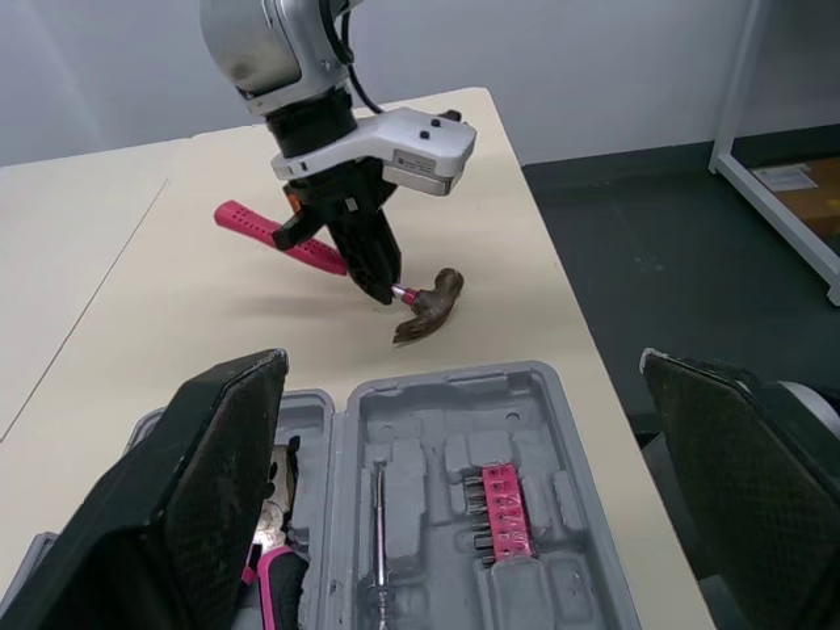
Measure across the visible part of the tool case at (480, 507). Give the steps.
Real span ~ 14.5 cm
Edge pixels: (289, 531), (595, 493)
Span in pixels = sqrt((595 - 289)**2 + (531 - 493)**2) = 308 px
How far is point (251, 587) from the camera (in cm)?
23.1
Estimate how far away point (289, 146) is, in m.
0.281
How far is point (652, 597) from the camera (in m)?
0.211
